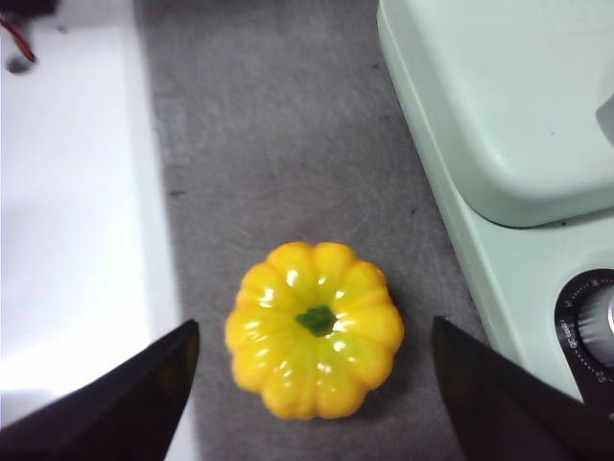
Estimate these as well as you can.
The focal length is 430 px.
Query: left or right to line up w/ the pale strip at (78,241)? Answer in a sentence.
Result: From the hand's current position, the pale strip at (78,241) is to the left.
Query: Is the pumpkin at (314,328) beyond where the jaws end up after a 5 in advance along their pointing direction? (Y/N)
Result: N
Query: Along the approach direction, how far must the gripper still advance to reach the pale strip at (78,241)? Answer in a sentence.
Result: To be level with the pale strip at (78,241), the gripper must still advance 5.1 in.
